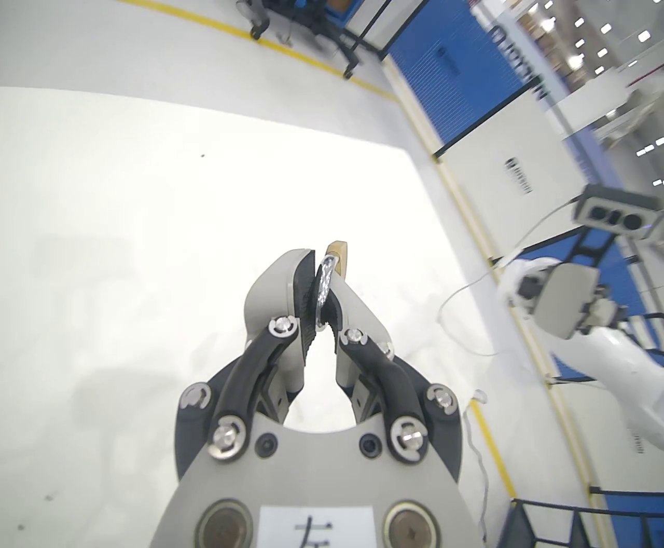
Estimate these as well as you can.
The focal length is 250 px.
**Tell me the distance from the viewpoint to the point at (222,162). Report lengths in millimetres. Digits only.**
308

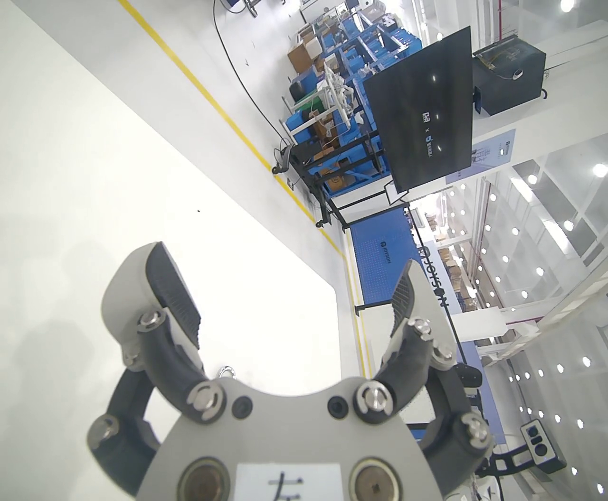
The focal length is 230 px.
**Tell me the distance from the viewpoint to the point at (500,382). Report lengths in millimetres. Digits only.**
5105

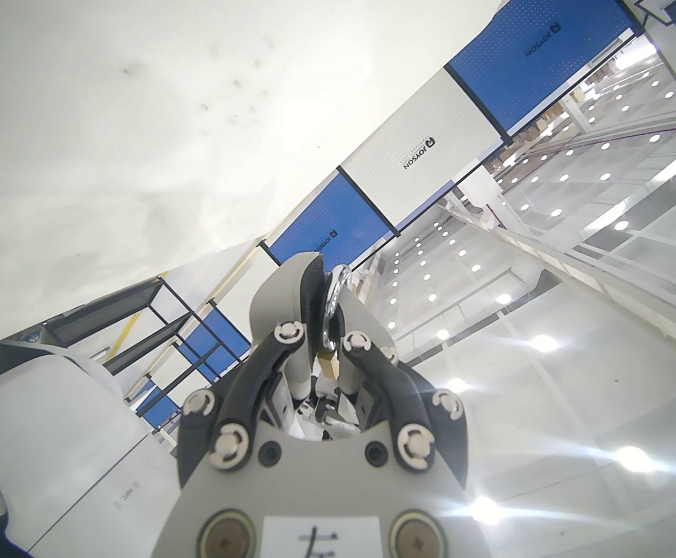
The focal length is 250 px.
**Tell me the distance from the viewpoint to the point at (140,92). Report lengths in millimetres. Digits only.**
114

